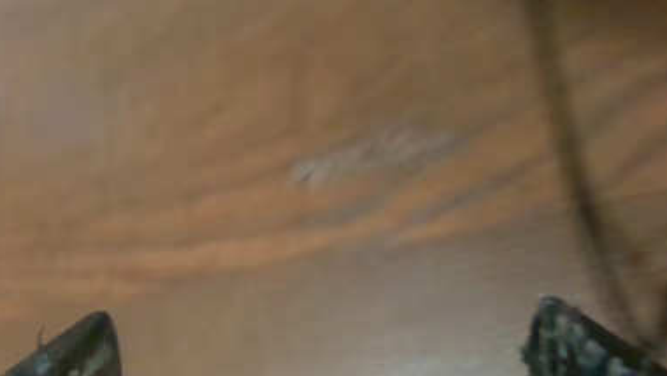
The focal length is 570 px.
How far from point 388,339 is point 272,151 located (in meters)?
0.113

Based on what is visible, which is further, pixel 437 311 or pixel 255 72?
pixel 255 72

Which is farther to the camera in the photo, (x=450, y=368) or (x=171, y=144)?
(x=171, y=144)

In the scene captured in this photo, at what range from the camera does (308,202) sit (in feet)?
0.972

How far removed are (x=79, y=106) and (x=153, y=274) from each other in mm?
127

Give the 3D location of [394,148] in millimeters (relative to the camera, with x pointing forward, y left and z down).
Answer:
(279, -29, -19)

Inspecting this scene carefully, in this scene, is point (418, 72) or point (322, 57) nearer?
point (418, 72)

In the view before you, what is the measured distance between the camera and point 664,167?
0.232 metres

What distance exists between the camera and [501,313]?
25.5 cm

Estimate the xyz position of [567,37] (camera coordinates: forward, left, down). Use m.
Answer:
(0.249, -0.102, -0.066)

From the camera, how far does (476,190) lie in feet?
0.859

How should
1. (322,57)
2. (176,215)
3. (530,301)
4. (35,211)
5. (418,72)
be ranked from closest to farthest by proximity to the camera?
(530,301) → (418,72) → (322,57) → (176,215) → (35,211)

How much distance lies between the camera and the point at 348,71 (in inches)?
11.47

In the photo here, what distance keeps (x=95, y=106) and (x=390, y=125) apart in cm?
20.2

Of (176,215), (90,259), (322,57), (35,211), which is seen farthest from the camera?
(35,211)

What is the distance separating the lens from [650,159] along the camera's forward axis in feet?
0.769

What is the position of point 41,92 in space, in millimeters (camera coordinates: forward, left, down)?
(385, 204, -67)

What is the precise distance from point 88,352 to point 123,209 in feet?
0.880

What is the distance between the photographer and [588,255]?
24.2 cm

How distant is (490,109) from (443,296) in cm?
8.8

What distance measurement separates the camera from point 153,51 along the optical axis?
34.6 cm

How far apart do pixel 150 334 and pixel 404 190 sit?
174 mm

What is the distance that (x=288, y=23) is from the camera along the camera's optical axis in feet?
1.008
